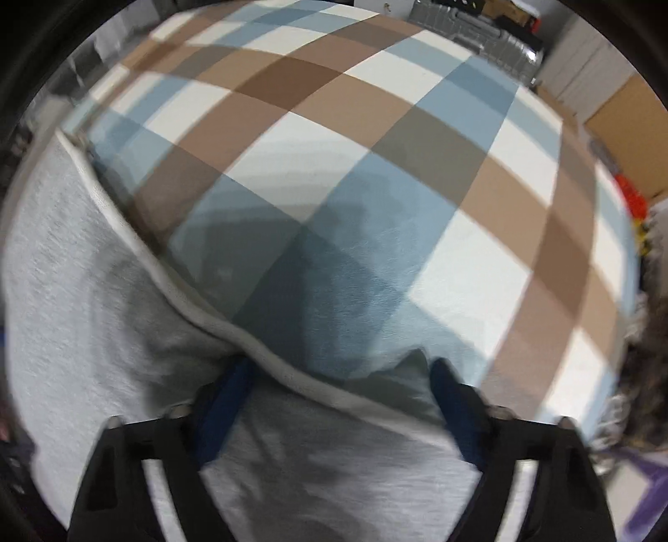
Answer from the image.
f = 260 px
[request] Looking at this photo, what's the depth of pixel (336, 132)? A rough figure will do.
[reply] 134 mm
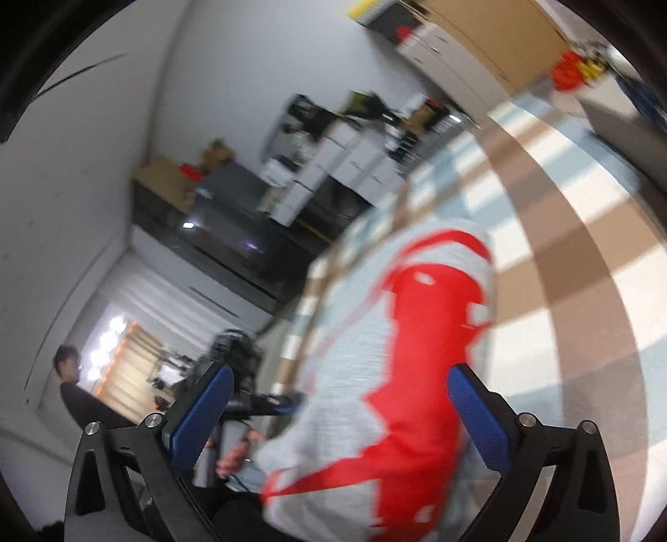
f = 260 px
[request] Looking at this photo, what's the depth of pixel (317, 288)? A rough figure will do.
[reply] 652 mm
